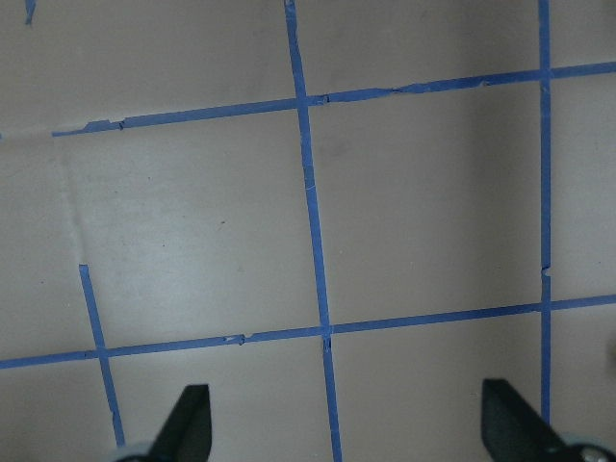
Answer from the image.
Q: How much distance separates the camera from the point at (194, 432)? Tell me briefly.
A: Around 12.7 centimeters.
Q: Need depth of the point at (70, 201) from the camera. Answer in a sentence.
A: Its depth is about 45.9 centimeters.
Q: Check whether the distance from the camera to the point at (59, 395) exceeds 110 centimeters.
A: no
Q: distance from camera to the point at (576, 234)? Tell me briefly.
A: About 46.8 centimeters from the camera.
